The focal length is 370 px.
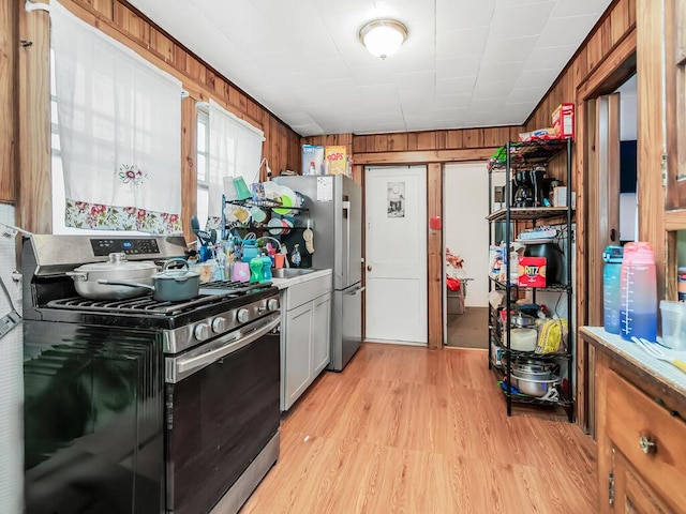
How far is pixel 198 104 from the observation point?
2.47m

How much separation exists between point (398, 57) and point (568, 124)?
119cm

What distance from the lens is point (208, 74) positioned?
258 cm

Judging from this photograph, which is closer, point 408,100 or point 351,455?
point 351,455

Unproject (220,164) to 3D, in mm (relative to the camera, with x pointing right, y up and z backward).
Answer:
(-894, 675, -2676)

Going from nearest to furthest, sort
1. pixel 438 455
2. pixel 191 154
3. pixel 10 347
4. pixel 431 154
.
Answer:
pixel 10 347 < pixel 438 455 < pixel 191 154 < pixel 431 154

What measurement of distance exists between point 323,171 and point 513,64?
1840 millimetres

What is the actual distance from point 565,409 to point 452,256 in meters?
3.71

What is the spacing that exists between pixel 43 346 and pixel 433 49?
2.54 meters

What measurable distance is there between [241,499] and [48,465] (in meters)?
0.73

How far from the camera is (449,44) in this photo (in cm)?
227

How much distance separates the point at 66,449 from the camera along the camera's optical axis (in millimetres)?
1273

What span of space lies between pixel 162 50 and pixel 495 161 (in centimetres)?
252

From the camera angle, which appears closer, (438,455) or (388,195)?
(438,455)

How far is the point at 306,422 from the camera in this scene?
237 cm

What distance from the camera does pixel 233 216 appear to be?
8.94 feet

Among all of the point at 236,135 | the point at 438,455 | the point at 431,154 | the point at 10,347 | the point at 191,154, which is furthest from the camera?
the point at 431,154

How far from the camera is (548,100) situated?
9.93ft

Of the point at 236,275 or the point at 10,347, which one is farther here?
the point at 236,275

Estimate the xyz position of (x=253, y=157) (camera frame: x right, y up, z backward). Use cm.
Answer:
(-76, 84, -312)

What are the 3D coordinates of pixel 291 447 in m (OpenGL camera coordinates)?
(-0.29, -1.08, -2.08)

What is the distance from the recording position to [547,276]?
2615 mm

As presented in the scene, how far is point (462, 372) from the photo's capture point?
331 cm
